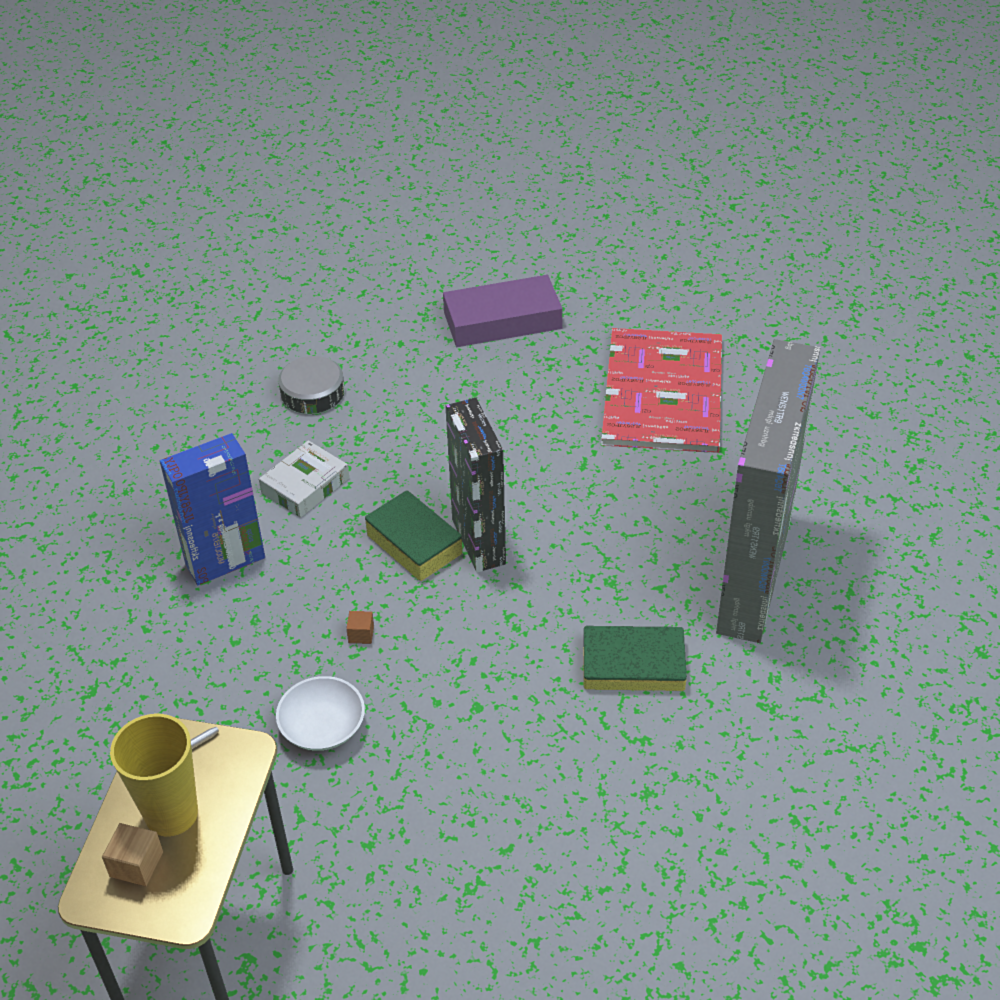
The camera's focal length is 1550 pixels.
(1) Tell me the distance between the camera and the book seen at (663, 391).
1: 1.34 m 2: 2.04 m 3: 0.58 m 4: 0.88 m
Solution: 2: 2.04 m
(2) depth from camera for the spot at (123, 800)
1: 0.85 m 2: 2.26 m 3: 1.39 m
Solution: 3: 1.39 m
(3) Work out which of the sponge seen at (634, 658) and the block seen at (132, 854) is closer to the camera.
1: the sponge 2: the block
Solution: 2: the block
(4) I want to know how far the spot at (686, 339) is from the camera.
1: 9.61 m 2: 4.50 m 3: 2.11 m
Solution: 3: 2.11 m
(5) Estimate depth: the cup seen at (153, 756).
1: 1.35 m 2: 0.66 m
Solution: 1: 1.35 m
